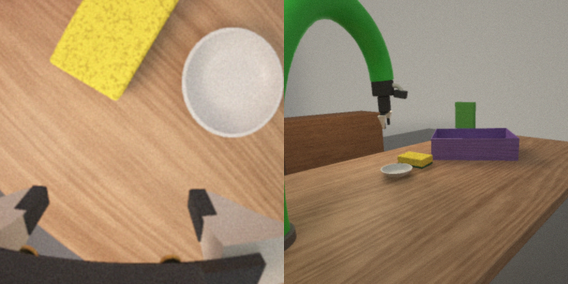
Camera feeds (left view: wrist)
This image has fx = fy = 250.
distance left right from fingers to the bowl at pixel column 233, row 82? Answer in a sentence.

Relative to the jaws, the side-to-side position of the bowl at pixel column 233, row 82 is 9.7 cm right.

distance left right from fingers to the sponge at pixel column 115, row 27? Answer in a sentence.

Relative to the jaws, the side-to-side position of the sponge at pixel column 115, row 27 is 1.0 cm left.

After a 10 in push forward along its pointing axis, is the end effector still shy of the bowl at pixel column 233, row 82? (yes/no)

No.

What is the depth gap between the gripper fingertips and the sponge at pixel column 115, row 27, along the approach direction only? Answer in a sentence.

The forward distance from the fingertips along the gripper's pointing direction to the sponge at pixel column 115, row 27 is 10.8 cm.

